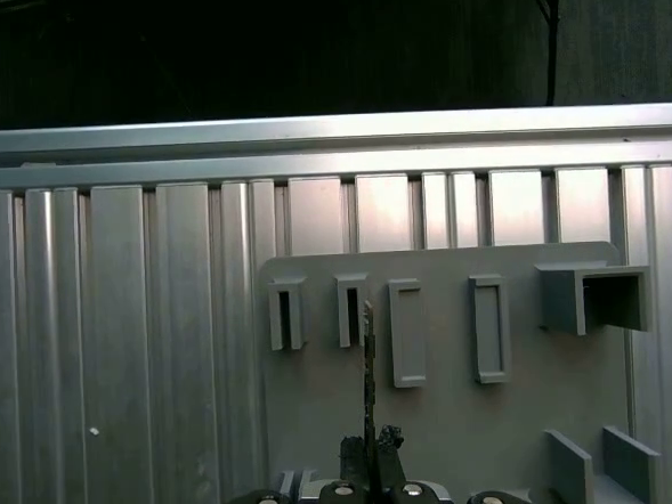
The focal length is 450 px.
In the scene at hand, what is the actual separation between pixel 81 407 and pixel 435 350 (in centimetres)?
21.1

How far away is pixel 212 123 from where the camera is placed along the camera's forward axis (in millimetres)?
269

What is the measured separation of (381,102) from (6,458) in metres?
1.000

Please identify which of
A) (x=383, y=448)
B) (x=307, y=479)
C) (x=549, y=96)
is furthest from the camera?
(x=549, y=96)

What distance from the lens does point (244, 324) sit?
0.865 ft

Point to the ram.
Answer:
[370, 351]

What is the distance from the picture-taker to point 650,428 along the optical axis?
0.848 ft

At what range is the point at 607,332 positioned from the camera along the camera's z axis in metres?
0.257

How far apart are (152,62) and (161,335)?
3.392ft

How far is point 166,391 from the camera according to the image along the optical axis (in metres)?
0.263

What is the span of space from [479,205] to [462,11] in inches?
40.14

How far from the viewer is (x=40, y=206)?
0.268 metres

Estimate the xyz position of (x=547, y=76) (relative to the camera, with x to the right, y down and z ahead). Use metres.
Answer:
(0.506, -0.420, 1.089)

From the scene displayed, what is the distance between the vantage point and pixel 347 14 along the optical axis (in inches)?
43.27

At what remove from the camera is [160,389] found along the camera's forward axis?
263mm

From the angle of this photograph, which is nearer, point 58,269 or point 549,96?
point 58,269

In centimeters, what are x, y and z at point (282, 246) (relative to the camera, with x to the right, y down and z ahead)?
(-3.2, -0.3, 26.8)
